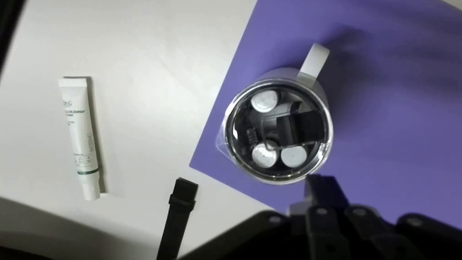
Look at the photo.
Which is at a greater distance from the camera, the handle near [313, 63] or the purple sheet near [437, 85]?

The purple sheet is more distant.

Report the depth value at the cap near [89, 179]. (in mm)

400 millimeters, roughly.

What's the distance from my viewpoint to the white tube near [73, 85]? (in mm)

It's about 372 millimeters away.

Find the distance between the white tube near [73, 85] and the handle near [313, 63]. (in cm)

roughly 27.4 centimeters

